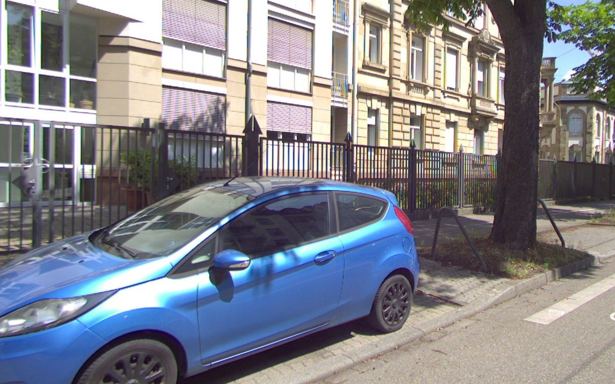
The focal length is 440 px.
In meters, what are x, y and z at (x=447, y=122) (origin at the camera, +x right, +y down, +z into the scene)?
(7.68, -3.69, 23.60)

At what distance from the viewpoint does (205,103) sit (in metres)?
14.7

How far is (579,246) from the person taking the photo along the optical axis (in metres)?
7.90

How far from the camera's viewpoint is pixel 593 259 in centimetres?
745

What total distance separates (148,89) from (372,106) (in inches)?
383

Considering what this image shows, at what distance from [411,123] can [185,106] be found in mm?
13380

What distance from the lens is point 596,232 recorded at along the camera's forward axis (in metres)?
10.7

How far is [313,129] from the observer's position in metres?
17.4

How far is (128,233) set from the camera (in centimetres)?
353

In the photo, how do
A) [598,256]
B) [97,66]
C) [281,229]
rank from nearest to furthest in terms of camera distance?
1. [281,229]
2. [598,256]
3. [97,66]

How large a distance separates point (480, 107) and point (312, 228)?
23.2m

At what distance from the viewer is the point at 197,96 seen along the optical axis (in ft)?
47.4

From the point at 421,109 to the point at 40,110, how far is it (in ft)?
51.6

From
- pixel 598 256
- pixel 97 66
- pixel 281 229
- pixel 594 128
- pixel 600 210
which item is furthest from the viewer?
pixel 594 128

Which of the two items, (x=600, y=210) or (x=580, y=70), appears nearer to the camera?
(x=580, y=70)

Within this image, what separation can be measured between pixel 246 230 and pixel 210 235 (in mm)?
377

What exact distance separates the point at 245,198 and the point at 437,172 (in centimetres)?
1050

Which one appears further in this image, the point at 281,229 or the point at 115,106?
the point at 115,106

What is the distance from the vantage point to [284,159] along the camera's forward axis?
1670 centimetres

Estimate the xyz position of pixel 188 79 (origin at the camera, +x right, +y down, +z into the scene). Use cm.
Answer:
(-374, -343, 1422)

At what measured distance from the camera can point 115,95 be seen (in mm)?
13109

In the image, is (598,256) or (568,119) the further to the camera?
(568,119)

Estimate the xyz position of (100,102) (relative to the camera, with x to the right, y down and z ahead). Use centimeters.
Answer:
(-589, -249, 1311)
